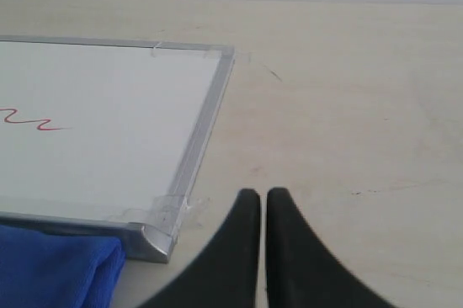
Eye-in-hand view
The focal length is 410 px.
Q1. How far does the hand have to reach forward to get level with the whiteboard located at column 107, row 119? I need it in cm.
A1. 29.5cm

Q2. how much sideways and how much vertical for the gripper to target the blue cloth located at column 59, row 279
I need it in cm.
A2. left by 12.6cm, down by 11.6cm

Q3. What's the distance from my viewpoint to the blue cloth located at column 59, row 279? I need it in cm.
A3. 25.5cm

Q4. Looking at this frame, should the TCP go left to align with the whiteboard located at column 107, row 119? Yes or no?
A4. yes

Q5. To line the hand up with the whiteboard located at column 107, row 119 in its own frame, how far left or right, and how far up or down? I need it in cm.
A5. left by 16.1cm, down by 8.9cm

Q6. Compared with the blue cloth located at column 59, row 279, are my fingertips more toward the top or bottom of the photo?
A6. top

